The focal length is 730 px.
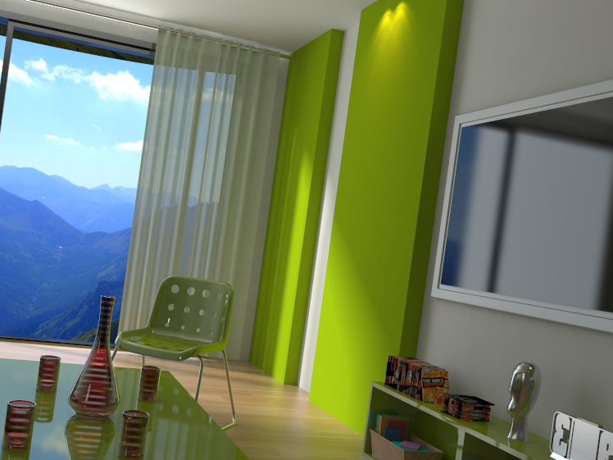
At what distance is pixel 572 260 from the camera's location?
287 centimetres

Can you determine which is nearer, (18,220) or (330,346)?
(330,346)

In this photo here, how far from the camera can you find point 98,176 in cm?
1160

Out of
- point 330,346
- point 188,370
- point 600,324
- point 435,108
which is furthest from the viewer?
point 188,370

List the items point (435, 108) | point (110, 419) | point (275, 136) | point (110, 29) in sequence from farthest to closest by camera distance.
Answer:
point (275, 136), point (110, 29), point (435, 108), point (110, 419)

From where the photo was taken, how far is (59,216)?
37.5 ft

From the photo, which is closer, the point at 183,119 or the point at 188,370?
the point at 188,370

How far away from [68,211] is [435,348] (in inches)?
354

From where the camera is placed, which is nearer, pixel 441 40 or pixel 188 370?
pixel 441 40

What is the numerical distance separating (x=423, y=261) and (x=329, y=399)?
48.0 inches

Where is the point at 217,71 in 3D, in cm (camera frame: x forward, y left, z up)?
(584, 72, 127)

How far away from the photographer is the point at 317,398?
15.5ft

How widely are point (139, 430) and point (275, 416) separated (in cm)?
234

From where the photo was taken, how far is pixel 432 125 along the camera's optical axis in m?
3.88

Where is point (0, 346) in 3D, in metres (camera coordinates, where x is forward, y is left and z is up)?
(5.18, 2.24, -0.85)

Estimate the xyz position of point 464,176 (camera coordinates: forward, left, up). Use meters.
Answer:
(3.64, -0.77, 0.26)

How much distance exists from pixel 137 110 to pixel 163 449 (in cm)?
1023

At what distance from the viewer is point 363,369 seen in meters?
4.18

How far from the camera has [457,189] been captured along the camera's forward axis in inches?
145

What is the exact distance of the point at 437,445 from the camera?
11.5 feet

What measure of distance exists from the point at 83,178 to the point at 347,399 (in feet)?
27.5

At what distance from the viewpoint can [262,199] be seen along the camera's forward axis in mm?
6163

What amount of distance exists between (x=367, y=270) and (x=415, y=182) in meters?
0.65
